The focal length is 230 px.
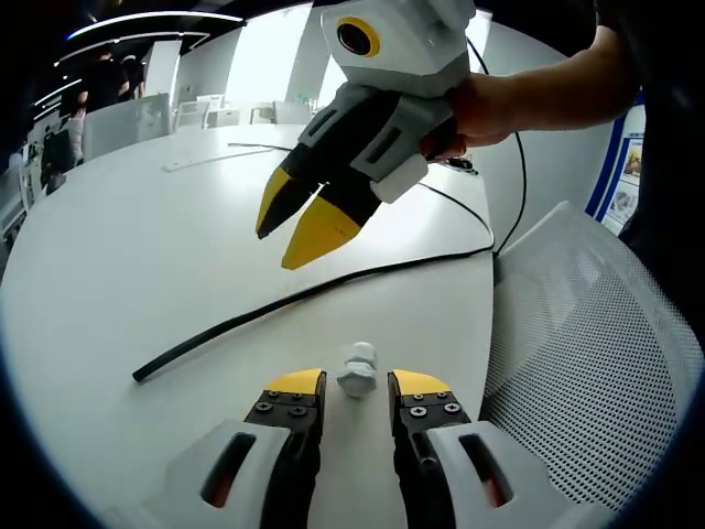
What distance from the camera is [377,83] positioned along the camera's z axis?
0.357 ft

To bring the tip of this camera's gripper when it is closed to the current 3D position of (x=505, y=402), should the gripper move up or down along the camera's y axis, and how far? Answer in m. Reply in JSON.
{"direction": "down", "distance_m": 0.051}

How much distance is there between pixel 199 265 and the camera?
0.17 m

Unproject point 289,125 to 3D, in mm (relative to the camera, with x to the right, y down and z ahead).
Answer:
(-403, -858, 1179)

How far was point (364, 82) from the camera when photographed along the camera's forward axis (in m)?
0.12

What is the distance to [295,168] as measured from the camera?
0.14 metres

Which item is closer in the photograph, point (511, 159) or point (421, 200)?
point (421, 200)

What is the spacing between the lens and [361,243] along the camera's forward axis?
26.2 centimetres

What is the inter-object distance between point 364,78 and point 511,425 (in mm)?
262

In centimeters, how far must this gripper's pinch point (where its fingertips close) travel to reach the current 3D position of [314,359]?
3.6

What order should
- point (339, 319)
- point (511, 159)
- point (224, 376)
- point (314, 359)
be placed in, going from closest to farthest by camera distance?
point (224, 376)
point (314, 359)
point (339, 319)
point (511, 159)

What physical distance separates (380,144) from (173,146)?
2.489 feet

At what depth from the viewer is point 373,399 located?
0.405 feet

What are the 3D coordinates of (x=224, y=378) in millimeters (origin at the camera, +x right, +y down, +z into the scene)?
(-76, 64, 108)

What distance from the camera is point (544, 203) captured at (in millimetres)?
1637

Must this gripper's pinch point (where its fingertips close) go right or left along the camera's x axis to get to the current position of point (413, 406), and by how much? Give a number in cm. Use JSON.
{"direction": "right", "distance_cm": 1.9}

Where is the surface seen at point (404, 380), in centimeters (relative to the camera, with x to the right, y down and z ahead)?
(2.3, 5.4, 10.0)

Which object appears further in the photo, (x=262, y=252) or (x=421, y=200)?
(x=421, y=200)

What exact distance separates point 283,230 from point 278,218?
0.10 m

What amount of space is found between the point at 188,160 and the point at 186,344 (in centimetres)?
48.0

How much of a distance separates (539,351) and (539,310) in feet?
0.23

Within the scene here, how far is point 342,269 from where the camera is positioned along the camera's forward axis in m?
0.21

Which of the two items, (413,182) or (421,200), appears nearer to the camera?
(413,182)

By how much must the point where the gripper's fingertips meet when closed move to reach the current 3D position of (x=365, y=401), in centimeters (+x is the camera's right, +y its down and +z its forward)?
(0.2, 2.1, 0.6)

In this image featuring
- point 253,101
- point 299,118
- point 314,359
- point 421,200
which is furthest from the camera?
point 253,101

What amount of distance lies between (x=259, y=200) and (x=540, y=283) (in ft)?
1.30

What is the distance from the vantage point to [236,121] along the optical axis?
8.925ft
